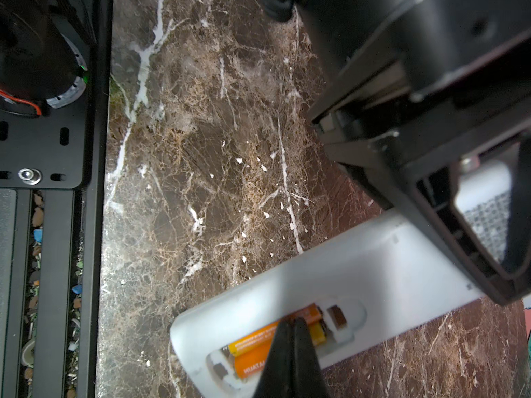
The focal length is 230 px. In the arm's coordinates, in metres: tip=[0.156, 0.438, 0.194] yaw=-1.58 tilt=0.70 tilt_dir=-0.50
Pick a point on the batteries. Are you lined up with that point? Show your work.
Batteries: at (249, 365)
Where the gripper would land if lowered straight down: (227, 270)
Gap right in the image ≈ -0.013 m (measured parallel to the ground, though from here the point appears right of the landing spot)
Gap up in the image ≈ -0.014 m
Image right, in the arm's axes = (cos(yaw), sin(yaw)) = (cos(-1.58), sin(-1.58)) = (-0.009, -1.000)
Image up, in the arm's axes = (-sin(yaw), cos(yaw)) = (1.000, -0.009)
Move = gap right * image right + gap up * image up = -0.013 * (-0.009, -1.000) + (-0.014) * (1.000, -0.009) = (-0.014, 0.013) m
New position = tip + move = (0.156, 0.438) + (-0.014, 0.013) = (0.142, 0.451) m
Length of the move = sqrt((-0.014)^2 + 0.013^2) = 0.019 m
Lined up (within 0.02 m)? 0.019 < 0.02, so yes
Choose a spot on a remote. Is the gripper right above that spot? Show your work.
Remote: at (372, 265)
Where the gripper would land if lowered straight down: (227, 270)
Gap right in the image ≈ 0.029 m
Gap up in the image ≈ 0.025 m
Image right, in the arm's axes = (cos(yaw), sin(yaw)) = (cos(-1.58), sin(-1.58)) = (-0.009, -1.000)
Image up, in the arm's axes = (-sin(yaw), cos(yaw)) = (1.000, -0.009)
Move = gap right * image right + gap up * image up = 0.029 * (-0.009, -1.000) + 0.025 * (1.000, -0.009) = (0.025, -0.029) m
New position = tip + move = (0.156, 0.438) + (0.025, -0.029) = (0.181, 0.409) m
Length of the move = sqrt(0.025^2 + (-0.029)^2) = 0.038 m
Lined up (within 0.02 m)? 0.038 >= 0.02, so no
